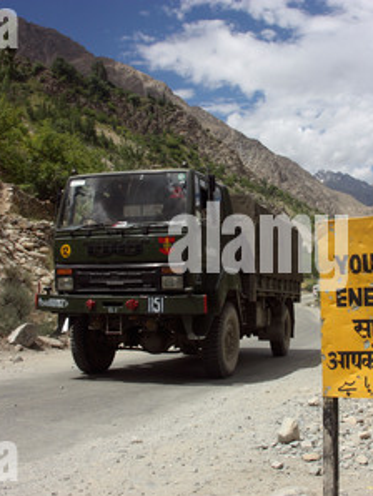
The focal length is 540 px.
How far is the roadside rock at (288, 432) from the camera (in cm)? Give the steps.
Endpoints: (288, 417), (288, 443)
Actual span ≈ 23.2 cm
Span in the image = 443 − 417 = 26 px
Distance = focal length × actual span ÷ span in the image = 540 × 23.2 ÷ 26 = 481.8 cm
